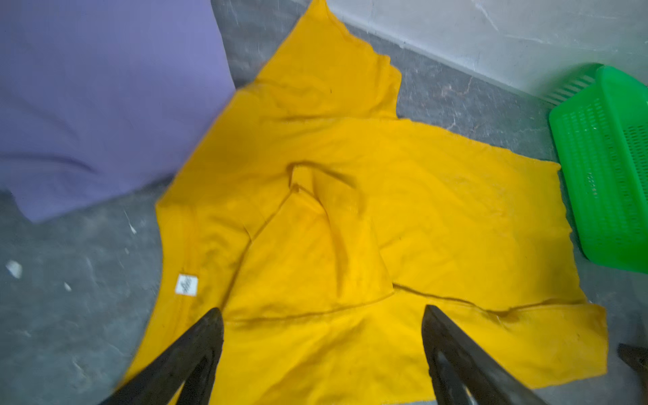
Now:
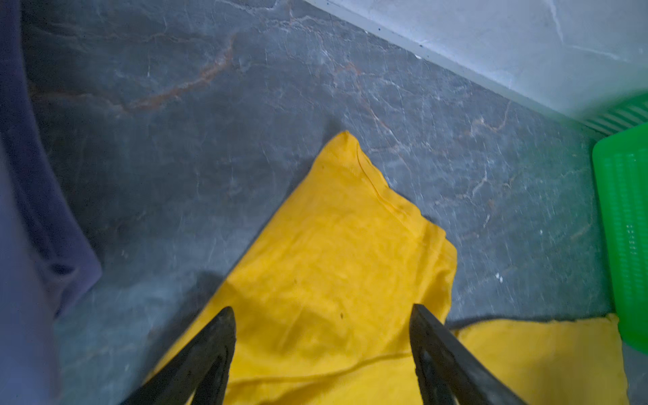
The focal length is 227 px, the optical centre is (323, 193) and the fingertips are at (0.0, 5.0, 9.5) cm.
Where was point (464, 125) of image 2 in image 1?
[436, 89]
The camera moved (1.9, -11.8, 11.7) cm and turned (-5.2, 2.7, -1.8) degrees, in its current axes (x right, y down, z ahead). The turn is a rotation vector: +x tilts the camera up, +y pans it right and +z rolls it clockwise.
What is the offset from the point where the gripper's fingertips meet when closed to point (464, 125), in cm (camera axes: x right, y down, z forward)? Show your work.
Match in image 1: (436, 89)
Lens distortion: small, but non-square pixels can throw off triangulation
Depth ≈ 24.8 cm
Right of the camera ≈ 15.4 cm
Down from the camera ≈ -7.0 cm
Offset = (right, down, depth) - fingertips = (15.4, -7.0, 24.8) - (0.0, 5.0, 9.5) = (15.4, -12.0, 15.3) cm
Would the fingertips close on that exact spot? no
